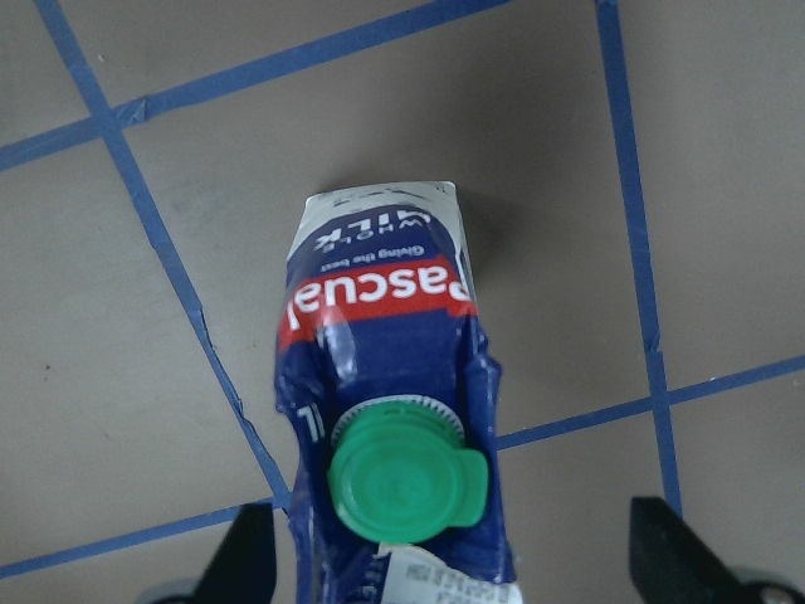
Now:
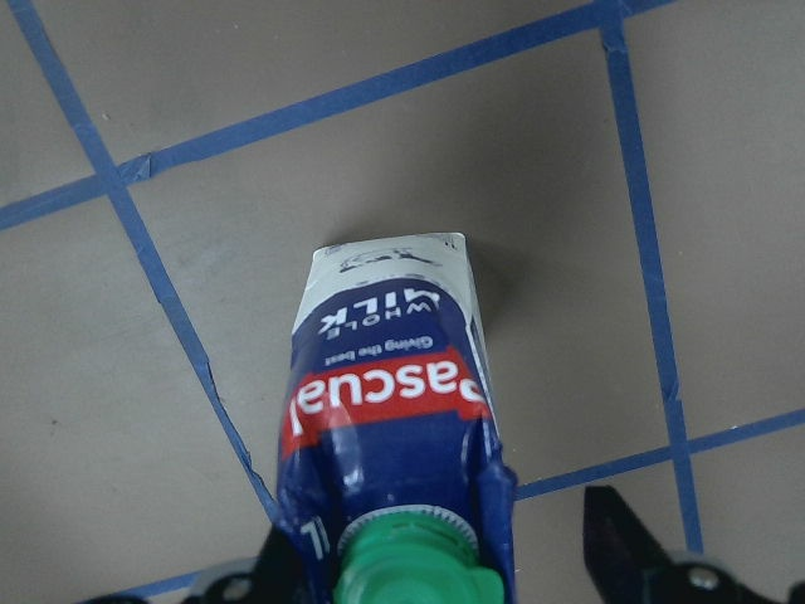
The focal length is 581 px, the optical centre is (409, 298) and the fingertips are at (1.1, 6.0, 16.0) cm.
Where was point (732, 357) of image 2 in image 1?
[712, 310]
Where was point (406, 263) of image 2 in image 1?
[398, 196]
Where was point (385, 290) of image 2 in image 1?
[378, 212]
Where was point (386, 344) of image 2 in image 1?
[379, 252]
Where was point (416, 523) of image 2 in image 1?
[406, 410]
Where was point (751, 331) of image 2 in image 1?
[731, 284]
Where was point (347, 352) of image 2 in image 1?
[342, 260]
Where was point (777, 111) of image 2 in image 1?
[762, 66]
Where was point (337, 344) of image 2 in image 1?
[332, 255]
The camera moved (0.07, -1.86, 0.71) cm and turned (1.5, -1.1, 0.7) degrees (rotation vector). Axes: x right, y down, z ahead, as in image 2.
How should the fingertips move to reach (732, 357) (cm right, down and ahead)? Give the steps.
Match in image 1: (712, 310)
Lens distortion: small
Corrected for the turn = (712, 310) rotated by (-1.5, 1.1, -0.7) degrees = (727, 322)
Disparity in y = 322 − 357 = -35 px
Pixels from centre = 322 − 298 = 24 px
Depth = (focal length × move down − pixels from centre × move ahead) / disparity = (581 × (-1.86) − 24 × 0.71) / (-35) = (-1080.66 − 17.04) / (-35) = -1097.7 / (-35) = 31.4 cm
Right of the camera = (x − centre x) × depth / focal length = (732 − 409) × 31.4 / 581 = 17.5 cm
Down from the camera = (y − centre y) × depth / focal length = (357 − 298) × 31.4 / 581 = 3.2 cm
From the fingertips = (right, down, depth) − fingertips = (17.5, 3.2, 31.4) − (1.1, 6.0, 16.0) = (16.4, -2.8, 15.4) cm
Between the fingers? no
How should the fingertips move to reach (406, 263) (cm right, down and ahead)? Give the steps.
Match in image 1: (398, 196)
Lens distortion: small
Corrected for the turn = (398, 196) rotated by (-1.5, 1.1, -0.7) degrees = (408, 212)
Disparity in y = 212 − 263 = -51 px
Pixels from centre = 212 − 298 = -86 px
Depth = (focal length × move down − pixels from centre × move ahead) / disparity = (581 × (-1.86) − (-86) × 0.71) / (-51) = (-1080.66 − (-61.06)) / (-51) = -1019.6 / (-51) = 20.0 cm
Right of the camera = (x − centre x) × depth / focal length = (406 − 409) × 20.0 / 581 = -0.1 cm
Down from the camera = (y − centre y) × depth / focal length = (263 − 298) × 20.0 / 581 = -1.2 cm
From the fingertips = (right, down, depth) − fingertips = (-0.1, -1.2, 20.0) − (1.1, 6.0, 16.0) = (-1.2, -7.2, 4.0) cm
Between the fingers? no
